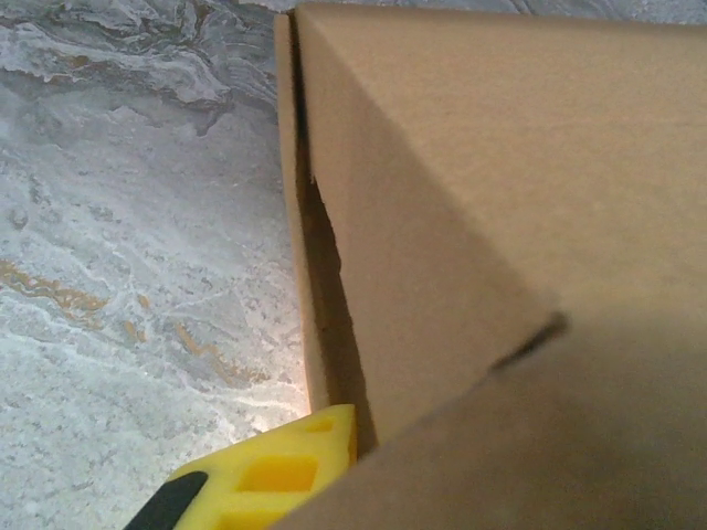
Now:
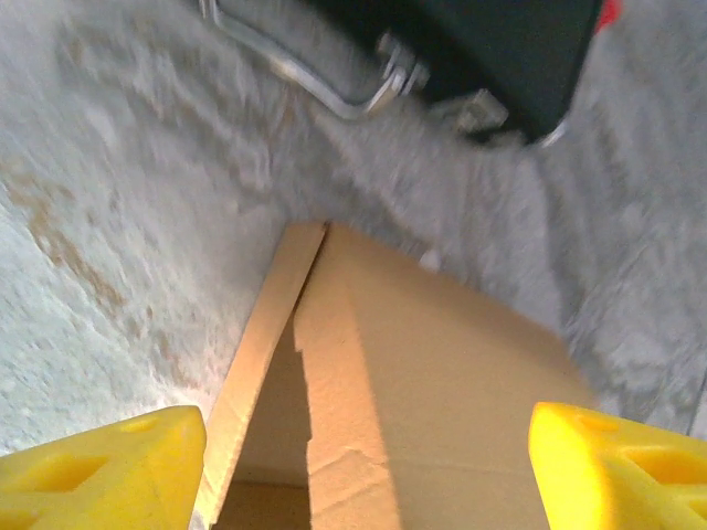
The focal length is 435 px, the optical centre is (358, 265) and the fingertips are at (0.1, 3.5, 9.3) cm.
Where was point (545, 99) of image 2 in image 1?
out of view
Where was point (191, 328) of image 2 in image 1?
[213, 299]
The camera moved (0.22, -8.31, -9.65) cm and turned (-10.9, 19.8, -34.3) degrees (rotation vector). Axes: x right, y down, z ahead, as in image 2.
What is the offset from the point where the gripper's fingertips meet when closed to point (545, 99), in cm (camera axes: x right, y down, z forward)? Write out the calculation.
Same point in image 1: out of view, so can't triangulate
Estimated depth ~ 23.9 cm
Right of the camera = (x - centre x) * depth / focal length = (545 - 358) * 23.9 / 435 = 10.3 cm
Down from the camera = (y - centre y) * depth / focal length = (99 - 265) * 23.9 / 435 = -9.1 cm
Offset = (right, down, depth) - fingertips = (10.3, -9.1, 23.9) - (0.1, 3.5, 9.3) = (10.2, -12.6, 14.6) cm
Between the fingers? no
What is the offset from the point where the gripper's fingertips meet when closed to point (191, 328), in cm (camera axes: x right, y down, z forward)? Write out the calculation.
Same point in image 1: (213, 299)
Lens distortion: small
With the camera's turn undone = (213, 299) rotated by (10.9, -19.8, 34.3) degrees = (54, 59)
Parallax in y = 59 - 328 = -269 px
Pixels from centre = 59 - 265 = -206 px
Depth = (focal length * move down - pixels from centre * move ahead) / parallax = (435 * (-8.31) - (-206) * (-9.65)) / (-269) = (-3614.85 - 1987.9) / (-269) = -5602.75 / (-269) = 20.8 cm
Right of the camera = (x - centre x) * depth / focal length = (191 - 358) * 20.8 / 435 = -8.0 cm
Down from the camera = (y - centre y) * depth / focal length = (328 - 265) * 20.8 / 435 = 3.0 cm
Offset = (right, down, depth) - fingertips = (-8.0, 3.0, 20.8) - (0.1, 3.5, 9.3) = (-8.1, -0.5, 11.5) cm
Between the fingers? no
